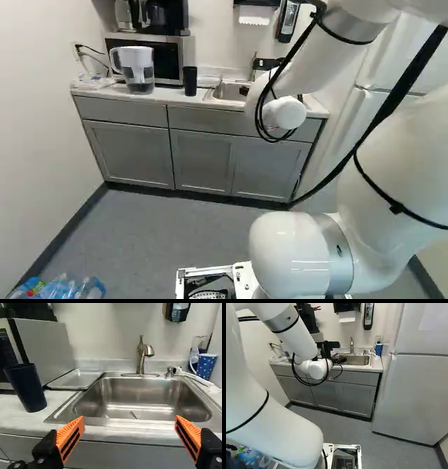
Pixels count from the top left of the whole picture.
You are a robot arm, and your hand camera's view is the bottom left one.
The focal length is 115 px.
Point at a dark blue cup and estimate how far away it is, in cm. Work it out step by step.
Position in the image: (25, 387)
Endpoints: (18, 364), (35, 412)
Span in pixels = √((35 − 18)² + (412 − 364)²) = 51 px
True span ≈ 18.2 cm
Distance = focal length × true span / span in pixels = 115 × 18.2 / 51 = 41.0 cm
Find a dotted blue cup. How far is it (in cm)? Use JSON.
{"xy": [206, 366], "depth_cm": 63.6}
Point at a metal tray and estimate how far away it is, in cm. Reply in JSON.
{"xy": [75, 378], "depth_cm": 72.6}
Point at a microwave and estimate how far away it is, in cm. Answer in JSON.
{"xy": [43, 346], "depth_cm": 55.0}
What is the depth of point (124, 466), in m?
0.39
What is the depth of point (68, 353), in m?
0.76
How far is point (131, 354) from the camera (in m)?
0.83
